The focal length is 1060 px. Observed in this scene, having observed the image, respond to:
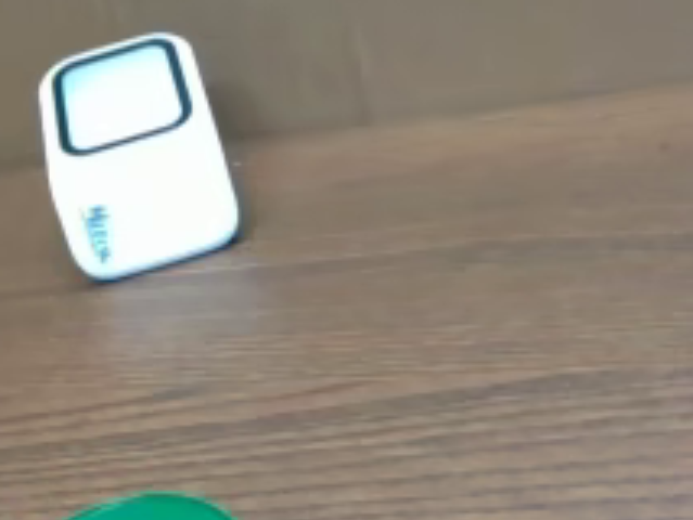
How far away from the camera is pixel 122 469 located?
413 millimetres

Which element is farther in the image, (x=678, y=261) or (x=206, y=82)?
(x=206, y=82)

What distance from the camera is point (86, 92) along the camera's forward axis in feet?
1.854

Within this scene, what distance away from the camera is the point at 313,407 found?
0.421 metres

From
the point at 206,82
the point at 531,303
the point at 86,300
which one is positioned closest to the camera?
the point at 531,303

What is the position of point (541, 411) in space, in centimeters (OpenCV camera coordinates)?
(6.9, 5.4, 39.4)

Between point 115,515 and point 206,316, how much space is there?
0.773 feet

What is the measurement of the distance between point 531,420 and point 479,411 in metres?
0.020

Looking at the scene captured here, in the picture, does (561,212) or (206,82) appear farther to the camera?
(206,82)

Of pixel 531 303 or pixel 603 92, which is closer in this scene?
pixel 531 303

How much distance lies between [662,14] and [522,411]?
0.293m

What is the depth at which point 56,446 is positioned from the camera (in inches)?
17.06

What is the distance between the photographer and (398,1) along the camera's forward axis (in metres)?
0.612

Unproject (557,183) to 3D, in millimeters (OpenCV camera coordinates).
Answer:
(104, -39, 540)

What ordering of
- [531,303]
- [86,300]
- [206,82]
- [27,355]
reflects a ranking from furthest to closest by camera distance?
[206,82]
[86,300]
[27,355]
[531,303]

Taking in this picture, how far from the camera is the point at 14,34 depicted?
2.211ft

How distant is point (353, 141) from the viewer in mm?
640

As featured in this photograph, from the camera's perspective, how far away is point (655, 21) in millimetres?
592

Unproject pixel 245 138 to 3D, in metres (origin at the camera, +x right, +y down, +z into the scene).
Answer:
(-0.067, -0.080, 0.682)

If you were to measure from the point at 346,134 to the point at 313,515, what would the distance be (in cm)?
32.2

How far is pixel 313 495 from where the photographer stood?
1.244 ft

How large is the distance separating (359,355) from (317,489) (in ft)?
0.255

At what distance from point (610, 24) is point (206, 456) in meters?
0.345
